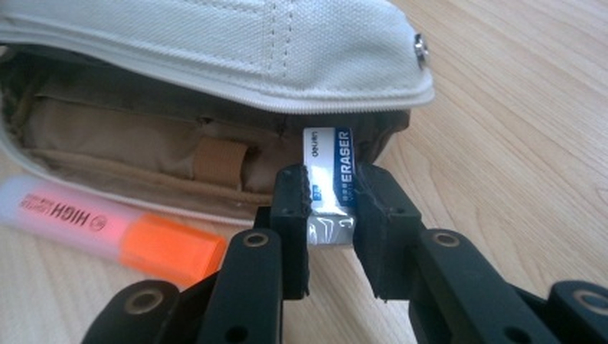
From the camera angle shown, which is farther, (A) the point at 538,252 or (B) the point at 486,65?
(B) the point at 486,65

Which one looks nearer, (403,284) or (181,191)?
(403,284)

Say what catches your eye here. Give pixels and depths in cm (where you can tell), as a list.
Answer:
- clear cap [108,232]
- blue printed sleeve [330,184]: 9.5 cm

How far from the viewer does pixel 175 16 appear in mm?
97

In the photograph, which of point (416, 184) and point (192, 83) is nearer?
point (192, 83)

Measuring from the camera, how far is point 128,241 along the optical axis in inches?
5.28

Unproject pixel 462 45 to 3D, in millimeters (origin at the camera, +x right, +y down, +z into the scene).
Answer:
(97, -77, 188)

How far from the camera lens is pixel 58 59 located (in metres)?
0.18

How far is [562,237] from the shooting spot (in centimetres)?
13.2

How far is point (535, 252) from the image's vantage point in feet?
0.43

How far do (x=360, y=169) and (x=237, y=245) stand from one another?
0.05 meters

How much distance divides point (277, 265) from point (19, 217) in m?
0.15

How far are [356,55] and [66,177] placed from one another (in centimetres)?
15.2

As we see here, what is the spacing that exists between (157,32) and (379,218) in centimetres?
9.2

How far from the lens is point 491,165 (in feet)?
0.49

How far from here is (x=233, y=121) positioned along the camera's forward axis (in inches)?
6.20

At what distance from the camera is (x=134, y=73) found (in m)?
0.18

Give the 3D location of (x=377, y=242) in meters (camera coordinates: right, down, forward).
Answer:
(0.018, 0.017, 0.076)
